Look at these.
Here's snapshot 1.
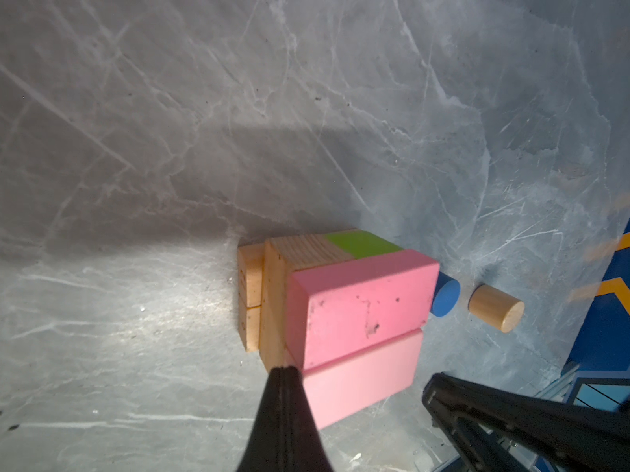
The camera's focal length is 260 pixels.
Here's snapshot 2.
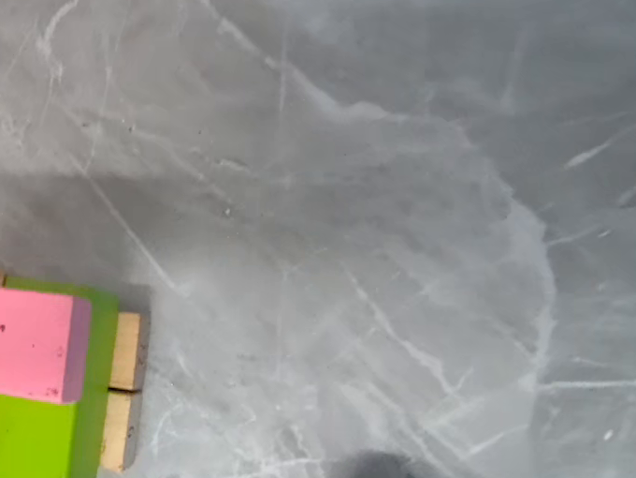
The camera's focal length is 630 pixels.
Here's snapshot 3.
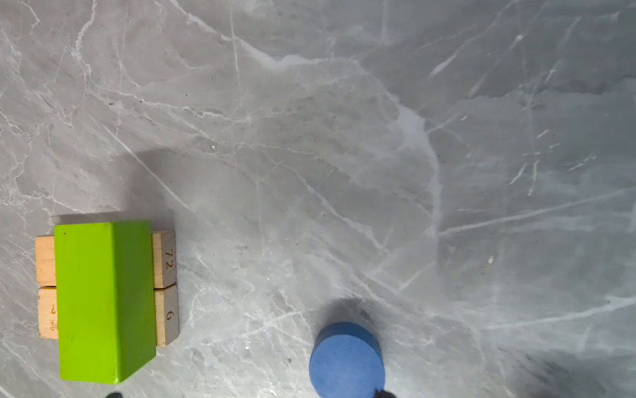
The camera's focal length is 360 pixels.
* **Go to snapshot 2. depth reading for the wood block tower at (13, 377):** 0.158 meters
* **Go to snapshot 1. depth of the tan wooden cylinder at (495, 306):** 0.253 meters
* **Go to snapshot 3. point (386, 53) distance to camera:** 0.164 meters
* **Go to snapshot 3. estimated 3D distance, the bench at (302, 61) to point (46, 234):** 0.165 meters
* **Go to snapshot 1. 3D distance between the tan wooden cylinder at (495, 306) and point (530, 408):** 0.139 meters
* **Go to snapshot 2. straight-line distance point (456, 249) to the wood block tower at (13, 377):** 0.142 meters
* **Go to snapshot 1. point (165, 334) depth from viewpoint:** 0.122 meters
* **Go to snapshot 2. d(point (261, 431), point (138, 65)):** 0.132 meters
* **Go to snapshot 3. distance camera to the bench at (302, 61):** 0.167 meters
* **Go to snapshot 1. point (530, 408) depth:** 0.129 meters
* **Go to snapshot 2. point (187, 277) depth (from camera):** 0.222 meters
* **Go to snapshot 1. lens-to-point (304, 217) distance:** 0.143 meters
